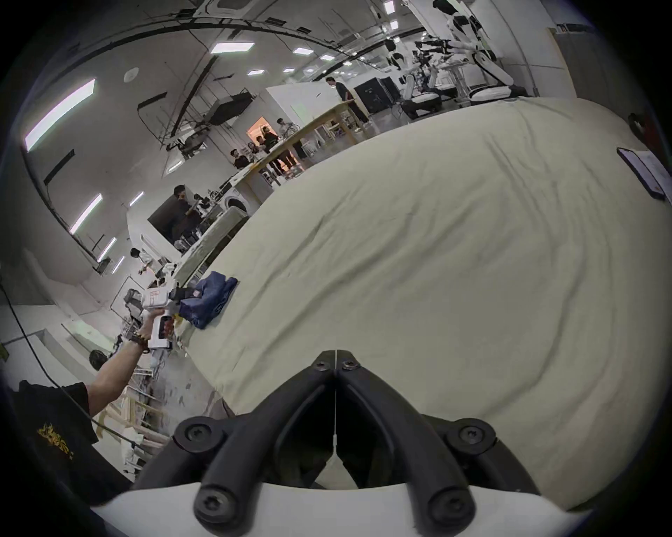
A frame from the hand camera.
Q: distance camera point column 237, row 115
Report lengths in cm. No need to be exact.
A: Close to 516 centimetres.
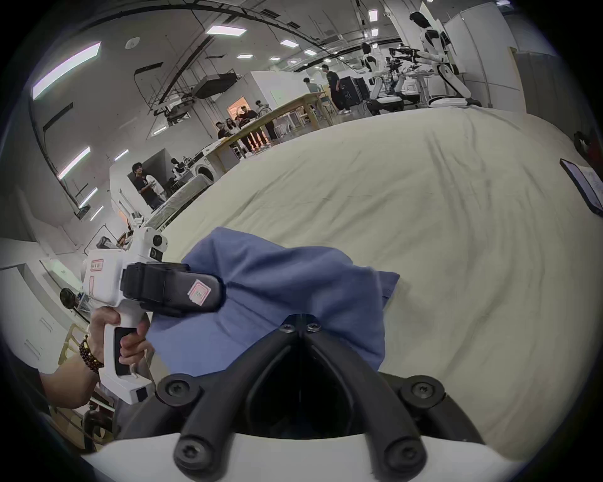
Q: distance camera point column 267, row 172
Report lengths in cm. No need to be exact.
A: Close to 56 centimetres.
